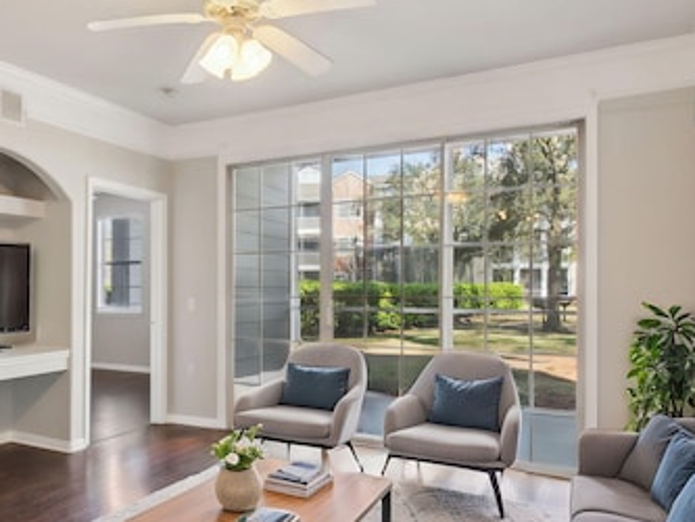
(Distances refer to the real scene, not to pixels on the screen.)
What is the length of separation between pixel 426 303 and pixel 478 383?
104cm

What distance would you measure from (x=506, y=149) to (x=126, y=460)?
3.78 m

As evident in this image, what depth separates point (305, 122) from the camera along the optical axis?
531 centimetres

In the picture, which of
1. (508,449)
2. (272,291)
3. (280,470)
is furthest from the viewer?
(272,291)

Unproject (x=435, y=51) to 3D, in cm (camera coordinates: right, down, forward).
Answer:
(55, -140, 425)

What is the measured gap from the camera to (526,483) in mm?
4236

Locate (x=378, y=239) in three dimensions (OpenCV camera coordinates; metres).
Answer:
(0.23, -0.17, 5.16)

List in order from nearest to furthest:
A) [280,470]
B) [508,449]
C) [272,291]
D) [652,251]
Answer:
1. [280,470]
2. [508,449]
3. [652,251]
4. [272,291]

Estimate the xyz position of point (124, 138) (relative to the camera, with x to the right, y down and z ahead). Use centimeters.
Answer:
(-205, -111, 518)

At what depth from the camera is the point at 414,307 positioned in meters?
4.99

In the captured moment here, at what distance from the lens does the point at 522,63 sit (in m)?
4.61

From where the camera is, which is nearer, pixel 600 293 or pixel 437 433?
pixel 437 433

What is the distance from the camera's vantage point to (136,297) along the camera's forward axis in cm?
888

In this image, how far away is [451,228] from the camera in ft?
16.2

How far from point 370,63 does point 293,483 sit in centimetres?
302

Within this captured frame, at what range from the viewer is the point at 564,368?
4616mm

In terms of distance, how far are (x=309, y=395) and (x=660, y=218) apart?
8.70 feet

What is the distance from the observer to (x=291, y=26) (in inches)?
145

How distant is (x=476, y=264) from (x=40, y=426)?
12.6 feet

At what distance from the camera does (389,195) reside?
5162 millimetres

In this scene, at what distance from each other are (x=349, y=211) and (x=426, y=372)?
5.45ft

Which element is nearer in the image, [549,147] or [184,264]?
[549,147]
